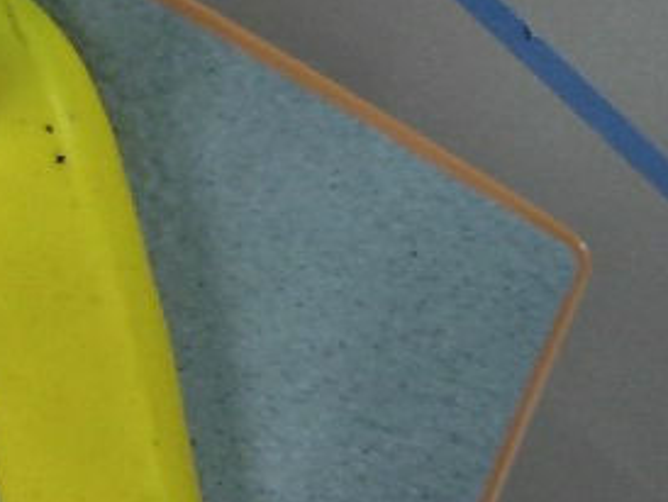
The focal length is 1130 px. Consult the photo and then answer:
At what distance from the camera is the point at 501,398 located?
0.853 feet

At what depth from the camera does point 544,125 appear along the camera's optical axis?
336mm

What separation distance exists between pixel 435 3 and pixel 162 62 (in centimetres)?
11.5

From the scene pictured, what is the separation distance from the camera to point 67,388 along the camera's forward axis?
19.8cm

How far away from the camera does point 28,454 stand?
0.200 m

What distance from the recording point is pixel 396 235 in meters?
0.254

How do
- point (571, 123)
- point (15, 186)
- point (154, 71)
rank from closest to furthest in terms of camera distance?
point (15, 186), point (154, 71), point (571, 123)

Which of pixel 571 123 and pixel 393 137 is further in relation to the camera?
pixel 571 123

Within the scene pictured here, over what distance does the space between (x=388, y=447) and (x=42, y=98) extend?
115 mm

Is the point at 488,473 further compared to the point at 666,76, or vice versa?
the point at 666,76

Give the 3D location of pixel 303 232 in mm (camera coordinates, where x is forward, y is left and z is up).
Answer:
(248, 7, 4)

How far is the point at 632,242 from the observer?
0.351 m

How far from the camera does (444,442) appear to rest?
25.9 centimetres

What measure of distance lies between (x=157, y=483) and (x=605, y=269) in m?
0.186

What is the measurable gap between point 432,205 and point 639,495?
151 millimetres

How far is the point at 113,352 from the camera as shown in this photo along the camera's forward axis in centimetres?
20.0

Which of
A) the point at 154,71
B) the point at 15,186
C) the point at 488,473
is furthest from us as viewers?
the point at 488,473

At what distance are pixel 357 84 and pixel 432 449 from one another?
0.343ft

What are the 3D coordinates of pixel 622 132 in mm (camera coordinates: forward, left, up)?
(348, -88, 36)

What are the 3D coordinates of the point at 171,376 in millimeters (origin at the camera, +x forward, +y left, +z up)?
(210, 30, -23)

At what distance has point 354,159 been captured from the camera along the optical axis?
24.6 cm

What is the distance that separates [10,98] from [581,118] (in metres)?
0.200

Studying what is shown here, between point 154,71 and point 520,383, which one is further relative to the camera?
point 520,383
